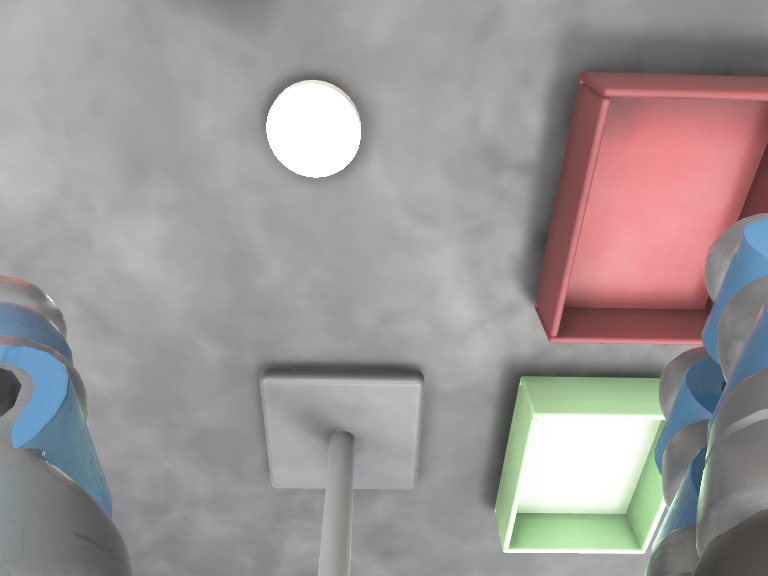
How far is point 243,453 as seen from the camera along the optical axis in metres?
0.389

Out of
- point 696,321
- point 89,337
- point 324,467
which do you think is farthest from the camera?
point 324,467

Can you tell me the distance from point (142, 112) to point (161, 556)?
349 millimetres

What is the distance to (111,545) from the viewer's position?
65mm

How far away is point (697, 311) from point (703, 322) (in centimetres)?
1.1

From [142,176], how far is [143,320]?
0.089m

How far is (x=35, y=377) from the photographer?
7.8cm

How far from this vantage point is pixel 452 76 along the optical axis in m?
0.263

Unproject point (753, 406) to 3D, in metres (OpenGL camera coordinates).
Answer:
(0.041, -0.013, -0.063)

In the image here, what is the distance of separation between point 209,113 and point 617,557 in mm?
442

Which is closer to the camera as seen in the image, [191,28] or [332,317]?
[191,28]

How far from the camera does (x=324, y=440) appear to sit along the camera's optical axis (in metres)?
0.365

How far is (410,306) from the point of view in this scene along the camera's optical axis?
12.92 inches

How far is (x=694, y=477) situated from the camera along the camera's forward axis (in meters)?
0.087

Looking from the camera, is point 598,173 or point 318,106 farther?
point 598,173

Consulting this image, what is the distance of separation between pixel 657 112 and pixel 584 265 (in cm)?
8.4

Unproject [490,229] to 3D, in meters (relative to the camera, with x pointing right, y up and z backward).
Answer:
(0.057, 0.031, -0.303)

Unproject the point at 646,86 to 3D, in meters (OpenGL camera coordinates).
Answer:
(0.109, 0.084, -0.237)

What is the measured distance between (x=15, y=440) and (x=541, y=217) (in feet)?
0.886

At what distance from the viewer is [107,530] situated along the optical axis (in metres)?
0.066

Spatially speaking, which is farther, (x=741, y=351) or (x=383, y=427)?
(x=383, y=427)

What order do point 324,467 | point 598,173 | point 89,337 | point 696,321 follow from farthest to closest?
1. point 324,467
2. point 89,337
3. point 696,321
4. point 598,173

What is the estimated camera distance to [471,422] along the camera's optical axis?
1.235ft
